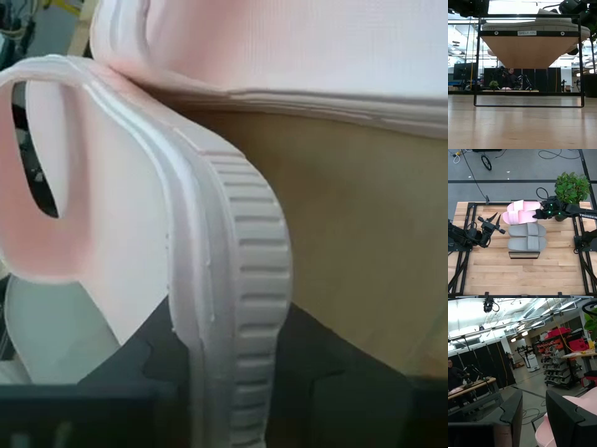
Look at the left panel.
Where along the depth axis is the surface at x=192, y=209, counting from the camera? Roughly is fine. Say it as you would aloud.
Eighty-nine millimetres.
Say the depth of the surface at x=274, y=296. Roughly is fine. Say it as you would aloud.
Eighty-five millimetres.
Can you tell how far the surface at x=190, y=263 is from the camera? Roughly is fine. Say it as you would aloud.
Eighty-five millimetres.
